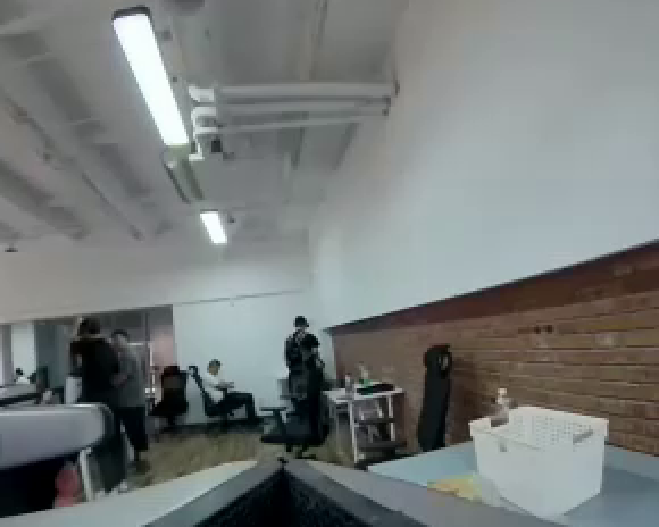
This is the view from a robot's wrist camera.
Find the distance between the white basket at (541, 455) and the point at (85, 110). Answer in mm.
They're about 3584 millimeters apart.
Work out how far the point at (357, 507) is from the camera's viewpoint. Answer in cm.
Close to 7.8 centimeters.
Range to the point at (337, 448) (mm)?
Looks like 3366 millimeters.
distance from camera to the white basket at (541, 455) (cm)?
I'd estimate 71.1 centimeters.
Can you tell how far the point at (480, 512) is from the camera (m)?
The depth is 0.073 meters.
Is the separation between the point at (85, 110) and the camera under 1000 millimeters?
No
